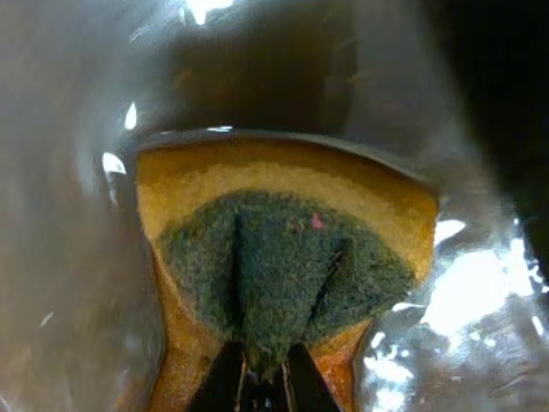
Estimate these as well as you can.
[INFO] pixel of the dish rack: Not found
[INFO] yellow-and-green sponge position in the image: x=282, y=237
